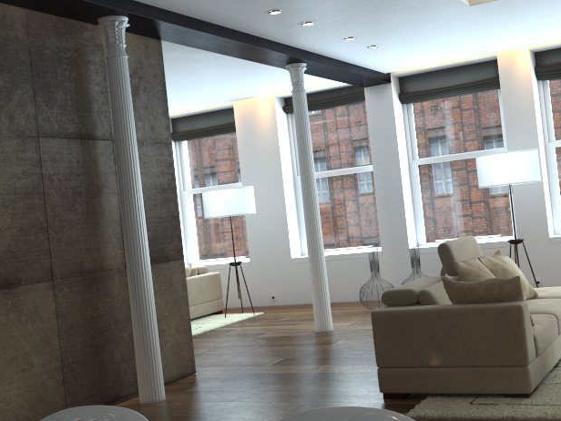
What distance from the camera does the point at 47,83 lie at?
5847 millimetres

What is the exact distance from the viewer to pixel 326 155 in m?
11.6

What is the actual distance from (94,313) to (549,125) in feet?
21.3

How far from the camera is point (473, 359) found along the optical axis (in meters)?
4.97

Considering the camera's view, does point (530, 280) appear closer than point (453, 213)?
Yes

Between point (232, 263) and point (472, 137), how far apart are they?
11.8 feet

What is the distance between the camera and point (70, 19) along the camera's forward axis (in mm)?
6108

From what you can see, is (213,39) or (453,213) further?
(453,213)

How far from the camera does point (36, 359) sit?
5.51 metres

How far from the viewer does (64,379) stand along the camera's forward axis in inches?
225

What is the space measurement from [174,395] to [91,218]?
4.88 ft

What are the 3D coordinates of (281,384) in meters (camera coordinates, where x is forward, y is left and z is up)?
(6.18, -0.01, -1.32)

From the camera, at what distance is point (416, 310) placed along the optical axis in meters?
5.15

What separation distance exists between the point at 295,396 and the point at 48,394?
168 cm

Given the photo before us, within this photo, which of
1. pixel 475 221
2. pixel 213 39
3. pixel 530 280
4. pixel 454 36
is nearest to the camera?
pixel 213 39

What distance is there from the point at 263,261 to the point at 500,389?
706 centimetres

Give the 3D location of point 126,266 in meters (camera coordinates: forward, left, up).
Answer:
(6.38, 1.20, -0.44)

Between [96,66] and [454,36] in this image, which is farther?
[454,36]

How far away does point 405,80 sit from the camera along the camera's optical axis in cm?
1088

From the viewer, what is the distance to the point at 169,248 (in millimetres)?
6887

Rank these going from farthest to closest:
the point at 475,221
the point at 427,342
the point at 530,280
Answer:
the point at 475,221
the point at 530,280
the point at 427,342

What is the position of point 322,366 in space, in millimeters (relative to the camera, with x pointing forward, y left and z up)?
(6687, -352, -1293)

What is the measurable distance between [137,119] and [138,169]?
0.67 metres
